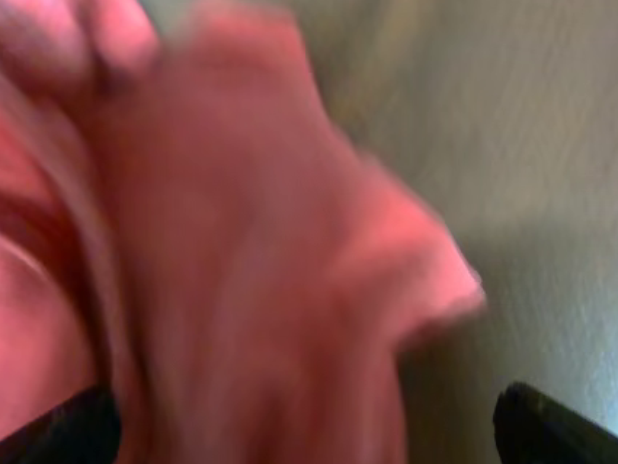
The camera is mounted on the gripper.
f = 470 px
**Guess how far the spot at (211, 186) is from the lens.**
Around 15.3 centimetres.

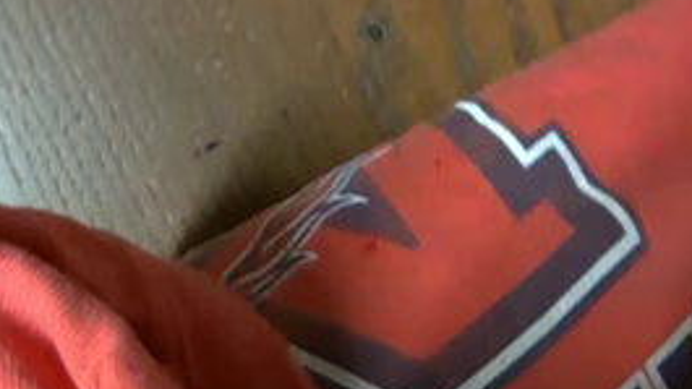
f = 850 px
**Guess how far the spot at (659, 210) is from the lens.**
Around 14.6 centimetres.

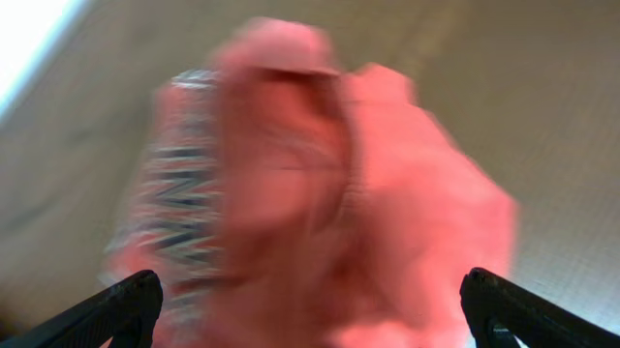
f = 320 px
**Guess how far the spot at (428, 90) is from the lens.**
Around 21.8 centimetres.

